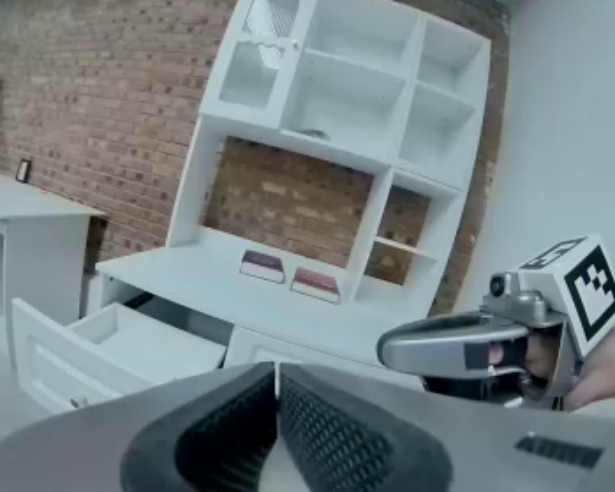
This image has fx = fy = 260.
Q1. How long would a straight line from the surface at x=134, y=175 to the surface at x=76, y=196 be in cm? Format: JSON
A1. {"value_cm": 44}

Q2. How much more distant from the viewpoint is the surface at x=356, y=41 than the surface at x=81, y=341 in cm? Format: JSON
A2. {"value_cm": 71}

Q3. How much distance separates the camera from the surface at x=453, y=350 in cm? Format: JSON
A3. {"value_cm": 16}

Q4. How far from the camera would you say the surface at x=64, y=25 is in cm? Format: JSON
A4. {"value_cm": 102}

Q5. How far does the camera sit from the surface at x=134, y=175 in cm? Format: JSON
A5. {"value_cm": 117}

